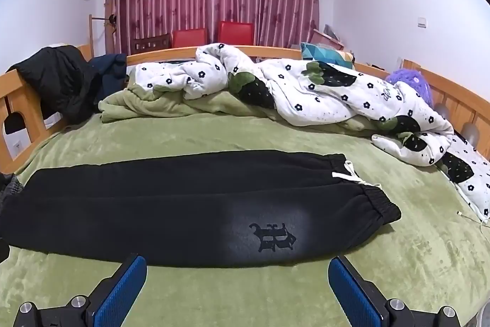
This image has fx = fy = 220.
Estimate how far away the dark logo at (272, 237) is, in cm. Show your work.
Actual size ≈ 6.2 cm
Opposite edges: (257, 237), (295, 237)
Size in pixels = 295 − 257 = 38 px
Distance from the camera = focal length × actual size ÷ size in pixels = 220 × 6.2 ÷ 38 = 35.9 cm
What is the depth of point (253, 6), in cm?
168.7
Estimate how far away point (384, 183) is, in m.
0.494
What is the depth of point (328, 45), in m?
1.635
